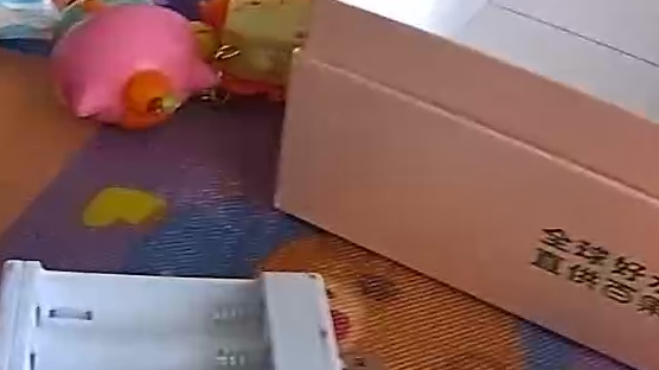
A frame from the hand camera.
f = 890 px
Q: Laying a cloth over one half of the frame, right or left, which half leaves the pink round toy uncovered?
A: right
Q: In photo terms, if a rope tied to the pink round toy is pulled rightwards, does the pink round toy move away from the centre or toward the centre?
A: toward the centre
